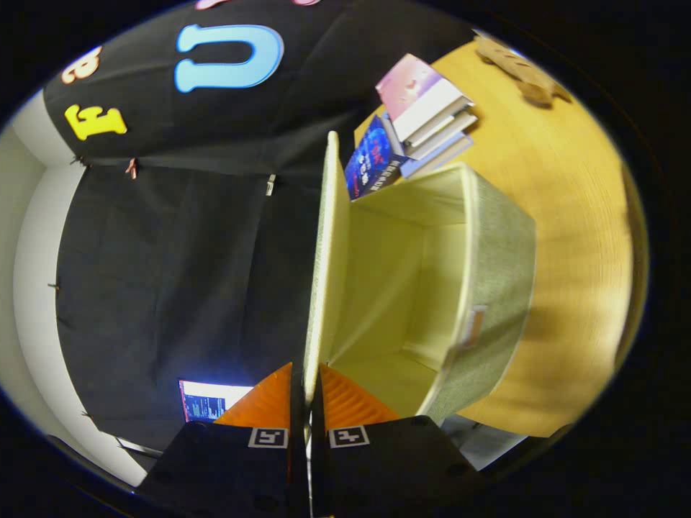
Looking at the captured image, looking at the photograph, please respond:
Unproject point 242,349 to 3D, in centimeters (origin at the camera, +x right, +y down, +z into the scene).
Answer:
(-41.4, 42.9, 83.8)

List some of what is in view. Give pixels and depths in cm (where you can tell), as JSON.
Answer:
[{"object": "lit screen", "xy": [206, 401], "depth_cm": 63.3}, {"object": "dark blue book", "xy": [371, 158], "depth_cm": 48.9}, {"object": "wooden table", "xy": [574, 237]}, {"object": "storage box", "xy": [499, 287], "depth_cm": 15.9}]

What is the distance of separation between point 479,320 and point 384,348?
8.84 inches

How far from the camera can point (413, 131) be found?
0.314 metres

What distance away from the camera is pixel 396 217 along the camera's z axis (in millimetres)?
334

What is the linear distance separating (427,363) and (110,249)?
1.160m

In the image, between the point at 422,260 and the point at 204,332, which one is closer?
the point at 422,260

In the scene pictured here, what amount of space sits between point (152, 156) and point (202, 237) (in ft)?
1.669

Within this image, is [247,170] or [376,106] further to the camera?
[247,170]

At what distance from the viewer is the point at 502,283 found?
162 millimetres

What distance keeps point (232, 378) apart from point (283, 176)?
1.039m

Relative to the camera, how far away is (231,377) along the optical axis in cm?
79.8

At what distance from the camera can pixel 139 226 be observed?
0.690 meters

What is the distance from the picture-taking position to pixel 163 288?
0.724 metres

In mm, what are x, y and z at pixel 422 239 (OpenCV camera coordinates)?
(127, -36, 370)

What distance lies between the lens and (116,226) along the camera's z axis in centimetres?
63.2

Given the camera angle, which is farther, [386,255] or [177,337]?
[177,337]

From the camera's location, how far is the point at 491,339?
0.540 feet
